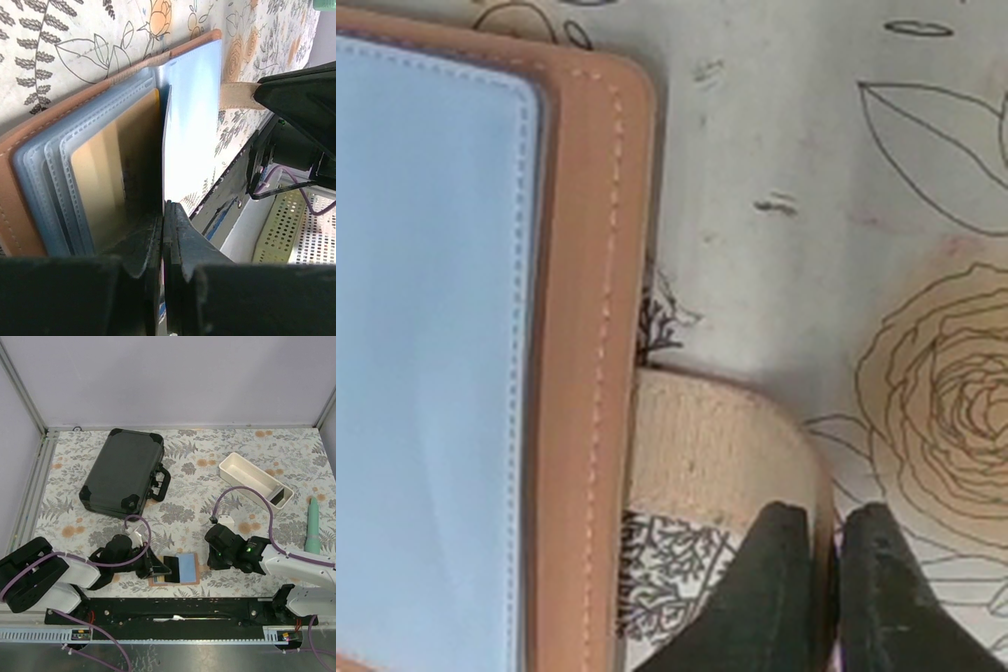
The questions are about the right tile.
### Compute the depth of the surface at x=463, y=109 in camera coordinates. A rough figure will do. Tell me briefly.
Roughly 16 centimetres.

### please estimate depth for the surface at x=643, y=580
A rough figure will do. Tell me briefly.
Depth: 19 centimetres.

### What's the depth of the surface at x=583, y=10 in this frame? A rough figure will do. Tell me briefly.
16 centimetres from the camera.

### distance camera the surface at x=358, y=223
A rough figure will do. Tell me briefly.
The camera is 18 centimetres from the surface at x=358, y=223.

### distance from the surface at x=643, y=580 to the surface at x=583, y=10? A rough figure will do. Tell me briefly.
Roughly 8 centimetres in a straight line.

